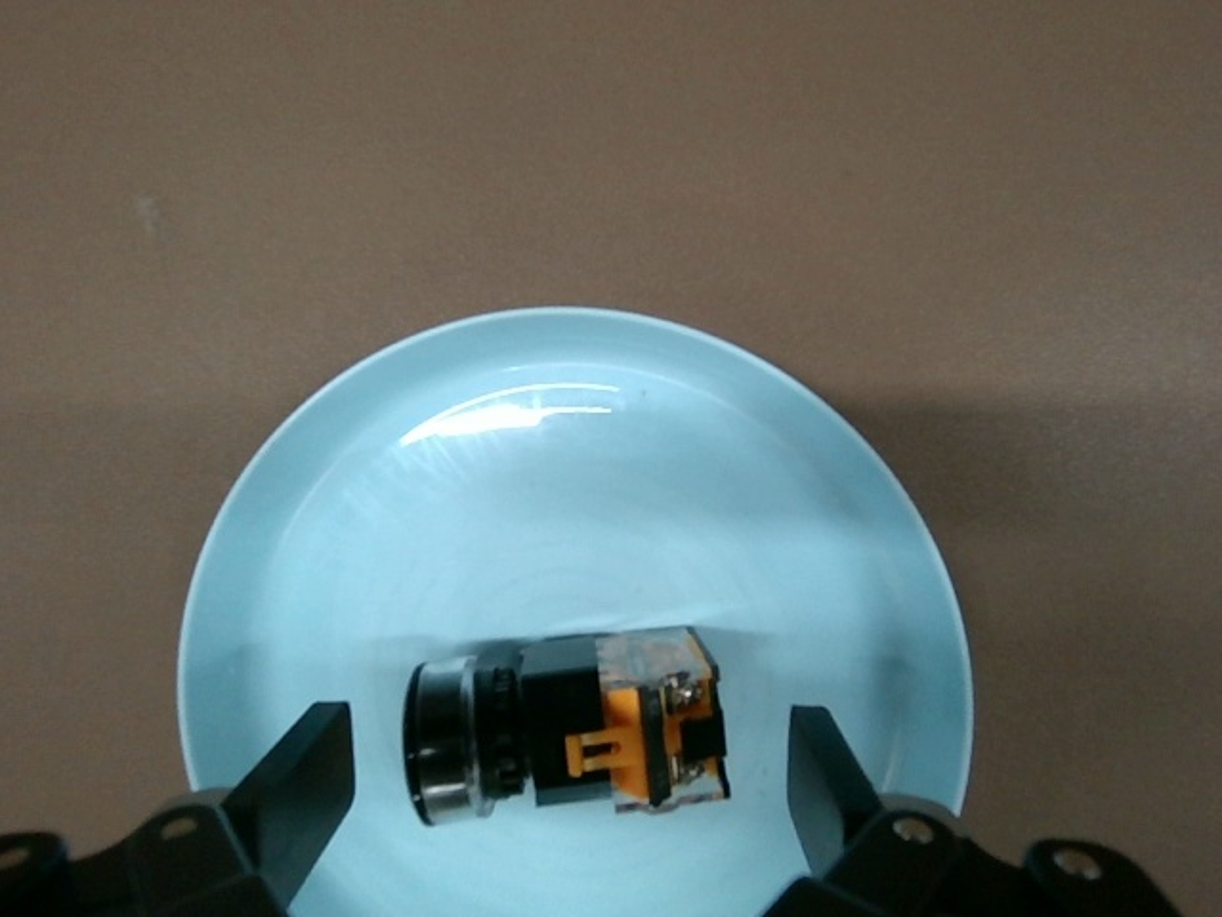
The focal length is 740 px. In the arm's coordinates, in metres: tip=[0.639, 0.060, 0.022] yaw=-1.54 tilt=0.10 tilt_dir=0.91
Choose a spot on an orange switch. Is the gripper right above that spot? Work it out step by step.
Orange switch: pixel (575, 744)
Where the gripper would land: (570, 746)
Offset right in the picture ~ 0.003 m
Offset up in the picture ~ 0.006 m
Picture right, in the arm's axes = (cos(yaw), sin(yaw)) = (cos(-1.54), sin(-1.54)) = (0.031, -1.000)
Picture up, in the arm's axes = (-sin(yaw), cos(yaw)) = (1.000, 0.031)
Move = offset right * picture right + offset up * picture up = 0.003 * (0.031, -1.000) + 0.006 * (1.000, 0.031) = (0.006, -0.003) m
New position = tip + move = (0.639, 0.060) + (0.006, -0.003) = (0.645, 0.057) m
Distance to move = sqrt(0.006**2 + (-0.003)**2) = 0.007 m
Lined up (within 0.02 m)? 0.007 < 0.02, so yes
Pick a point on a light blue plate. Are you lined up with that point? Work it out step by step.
Light blue plate: pixel (573, 476)
Where the gripper would land: (570, 746)
Offset right in the picture ~ 0.000 m
Offset up in the picture ~ 0.059 m
Picture right, in the arm's axes = (cos(yaw), sin(yaw)) = (cos(-1.54), sin(-1.54)) = (0.031, -1.000)
Picture up, in the arm's axes = (-sin(yaw), cos(yaw)) = (1.000, 0.031)
Move = offset right * picture right + offset up * picture up = 0.000 * (0.031, -1.000) + 0.059 * (1.000, 0.031) = (0.059, 0.002) m
New position = tip + move = (0.639, 0.060) + (0.059, 0.002) = (0.698, 0.062) m
Distance to move = sqrt(0.059**2 + 0.002**2) = 0.059 m
Lined up (within 0.02 m)? 0.059 >= 0.02, so no
